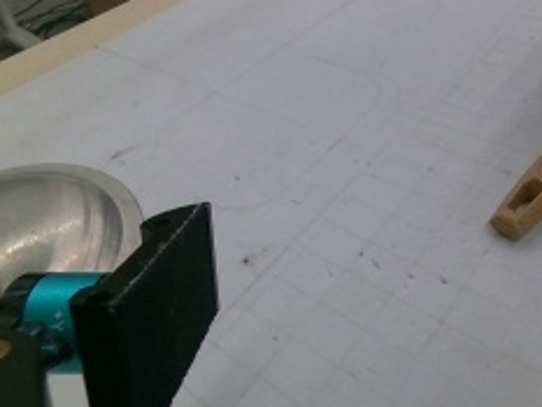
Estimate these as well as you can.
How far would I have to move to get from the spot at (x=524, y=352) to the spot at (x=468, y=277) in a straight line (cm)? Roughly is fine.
4 centimetres
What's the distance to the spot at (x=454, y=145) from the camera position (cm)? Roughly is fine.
28 centimetres
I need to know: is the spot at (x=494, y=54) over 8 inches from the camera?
Yes
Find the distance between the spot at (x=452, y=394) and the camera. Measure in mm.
177 millimetres
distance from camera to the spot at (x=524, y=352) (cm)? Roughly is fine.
18 centimetres
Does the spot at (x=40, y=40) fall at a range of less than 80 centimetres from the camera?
No
